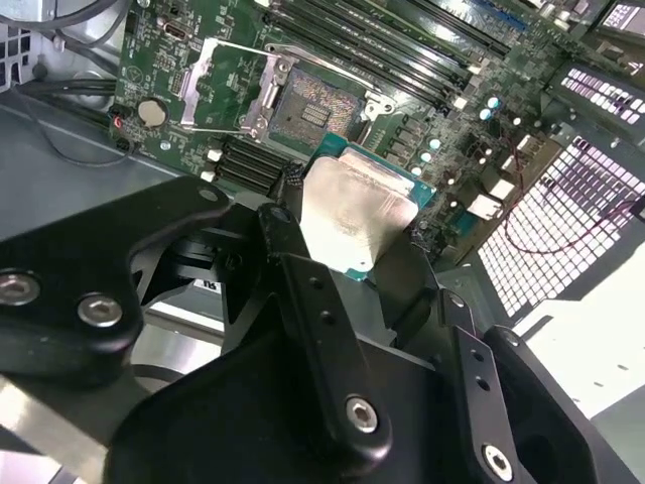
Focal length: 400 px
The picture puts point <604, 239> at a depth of 22.2 cm.
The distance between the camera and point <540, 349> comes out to 25.2 cm.
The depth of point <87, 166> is 28.9 cm.
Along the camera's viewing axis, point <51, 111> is 31.4 cm out.
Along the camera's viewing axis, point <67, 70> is 30.4 cm out.
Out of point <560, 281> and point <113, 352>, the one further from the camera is point <560, 281>.
